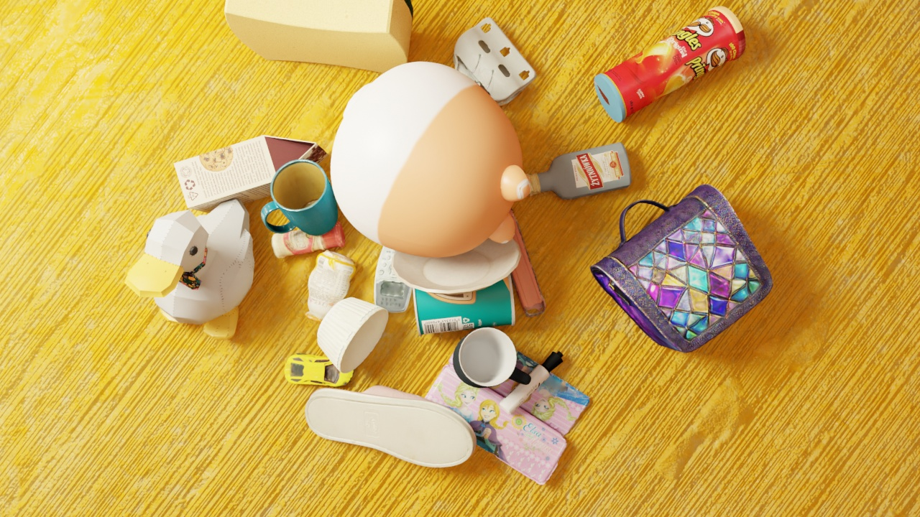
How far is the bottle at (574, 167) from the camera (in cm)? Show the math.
Edges: (531, 184), (628, 163)
Actual span ~ 15.7 cm
Apparent span = sqrt((628 - 531)**2 + (184 - 163)**2) = 99 px
Focal length ~ 660 px
Depth = focal length * actual span / apparent span = 660 * 15.7 / 99 = 104.7 cm
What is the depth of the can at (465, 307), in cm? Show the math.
Edges: (415, 313), (514, 300)
Actual span ~ 15.3 cm
Apparent span = sqrt((514 - 415)**2 + (313 - 300)**2) = 100 px
Depth = focal length * actual span / apparent span = 660 * 15.3 / 100 = 101.0 cm
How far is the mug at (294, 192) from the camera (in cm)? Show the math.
Edges: (261, 210), (338, 210)
Actual span ~ 11.3 cm
Apparent span = 338 - 261 = 77 px
Depth = focal length * actual span / apparent span = 660 * 11.3 / 77 = 96.9 cm
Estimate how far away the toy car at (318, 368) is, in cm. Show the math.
Edges: (284, 367), (353, 372)
Actual span ~ 10.9 cm
Apparent span = sqrt((353 - 284)**2 + (372 - 367)**2) = 69 px
Depth = focal length * actual span / apparent span = 660 * 10.9 / 69 = 104.3 cm
